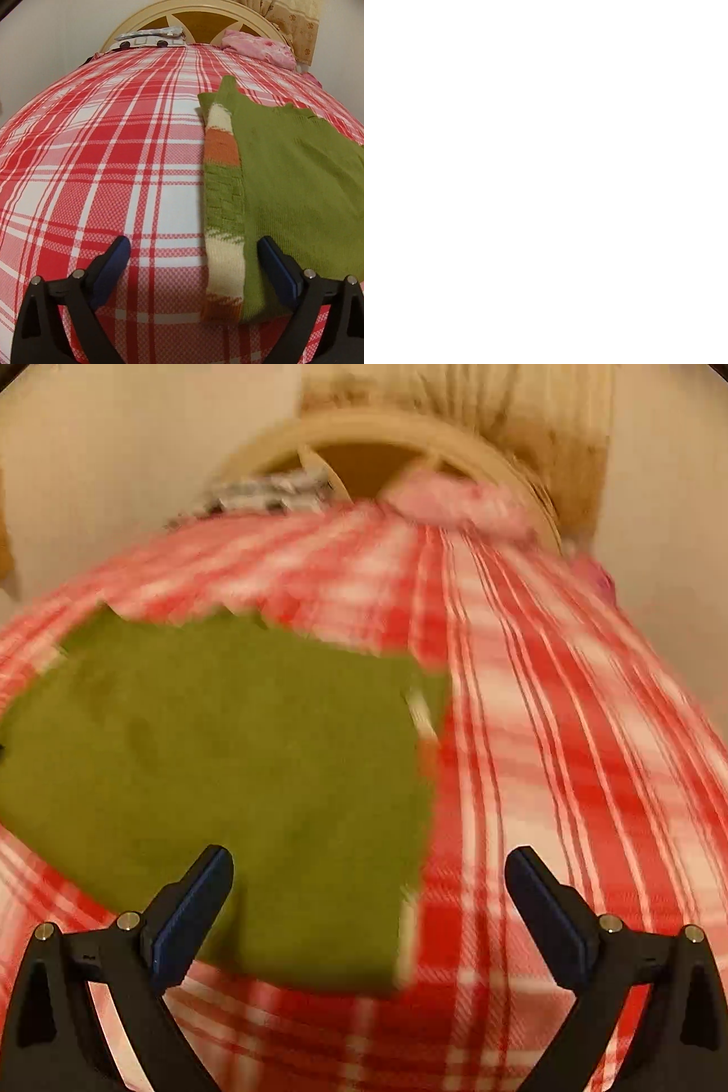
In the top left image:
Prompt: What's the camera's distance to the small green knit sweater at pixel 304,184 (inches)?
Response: It's about 4.7 inches away.

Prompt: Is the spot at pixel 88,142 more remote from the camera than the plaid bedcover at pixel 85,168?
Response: yes

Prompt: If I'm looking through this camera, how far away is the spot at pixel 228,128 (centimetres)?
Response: 14.3 centimetres.

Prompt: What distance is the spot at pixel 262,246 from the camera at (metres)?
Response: Roughly 0.090 metres from the viewpoint.

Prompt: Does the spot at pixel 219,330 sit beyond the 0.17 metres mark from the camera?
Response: no

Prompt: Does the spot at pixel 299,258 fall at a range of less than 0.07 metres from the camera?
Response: no

